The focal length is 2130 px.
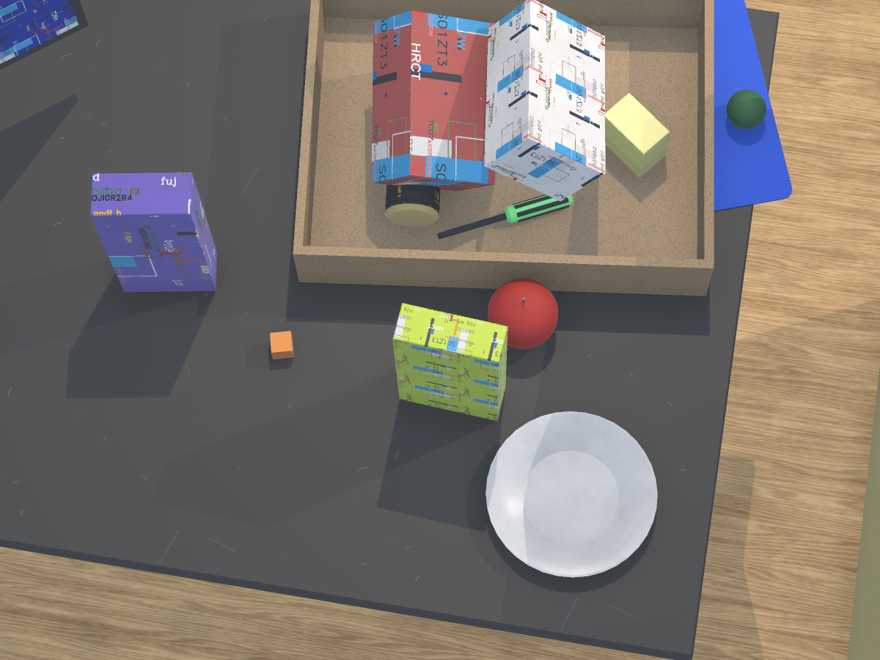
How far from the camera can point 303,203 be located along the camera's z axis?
80.54 inches

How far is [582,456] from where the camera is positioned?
2.032m

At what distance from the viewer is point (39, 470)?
2.041 meters

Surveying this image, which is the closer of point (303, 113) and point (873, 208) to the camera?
point (303, 113)

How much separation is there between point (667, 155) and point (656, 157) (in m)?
0.024

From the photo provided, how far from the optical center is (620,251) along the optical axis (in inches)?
82.72

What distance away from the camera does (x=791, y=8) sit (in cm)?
303.8

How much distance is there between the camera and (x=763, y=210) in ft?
9.626

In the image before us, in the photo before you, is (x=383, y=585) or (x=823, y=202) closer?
(x=383, y=585)

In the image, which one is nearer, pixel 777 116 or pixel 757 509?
pixel 757 509

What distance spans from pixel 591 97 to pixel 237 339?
41.6 cm

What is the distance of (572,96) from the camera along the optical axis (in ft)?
6.594

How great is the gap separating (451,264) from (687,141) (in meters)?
0.289

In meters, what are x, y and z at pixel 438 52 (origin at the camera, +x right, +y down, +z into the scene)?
(-0.002, -0.265, 2.035)

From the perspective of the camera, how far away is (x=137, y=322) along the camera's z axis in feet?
6.857

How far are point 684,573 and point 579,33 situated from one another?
0.526 metres

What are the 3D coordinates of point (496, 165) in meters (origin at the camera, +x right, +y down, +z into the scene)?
(0.053, -0.154, 1.991)
